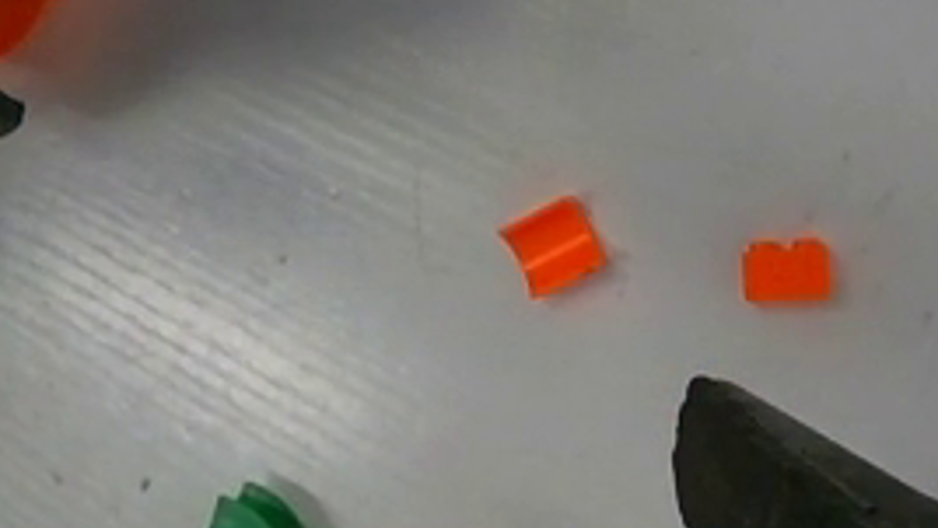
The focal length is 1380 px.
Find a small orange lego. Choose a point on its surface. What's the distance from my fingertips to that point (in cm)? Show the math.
Where the fingertips would meet: at (276, 408), depth ≈ 14.9 cm
Small orange lego: at (782, 270), depth ≈ 26.1 cm
Ahead = object depth − fingertip depth = 26.1 − 14.9 = 11.2 cm
Right of the fingertips ≈ 9.2 cm
Down from the fingertips ≈ -1.2 cm
Distance = √(ahead² + right² + down²) = √(11.2² + 9.2² + (-1.2)²) = 14.5 cm
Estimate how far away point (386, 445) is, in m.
0.295
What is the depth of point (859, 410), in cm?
26.3
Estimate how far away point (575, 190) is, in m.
0.280
